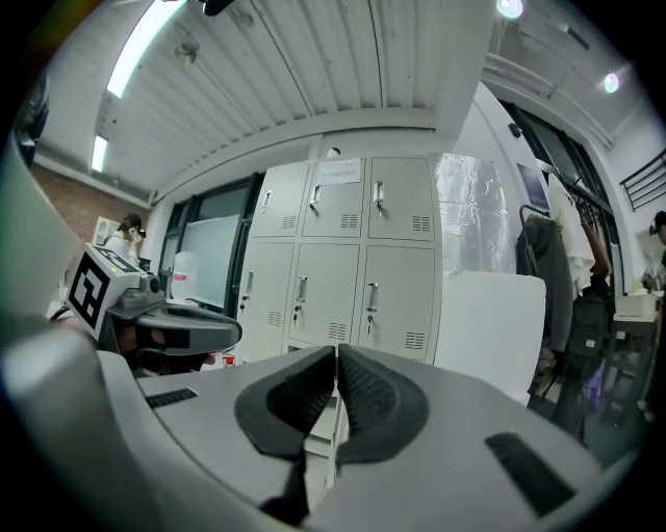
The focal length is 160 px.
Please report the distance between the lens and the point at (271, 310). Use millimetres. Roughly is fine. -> 688 mm.
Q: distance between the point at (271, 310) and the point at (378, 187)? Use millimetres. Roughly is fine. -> 746 mm.
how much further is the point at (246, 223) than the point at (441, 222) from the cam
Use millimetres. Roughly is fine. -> 1190 mm.
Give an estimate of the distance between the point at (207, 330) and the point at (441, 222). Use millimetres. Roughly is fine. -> 760 mm.
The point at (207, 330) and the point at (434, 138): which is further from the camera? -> The point at (434, 138).
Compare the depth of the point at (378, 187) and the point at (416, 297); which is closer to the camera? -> The point at (416, 297).
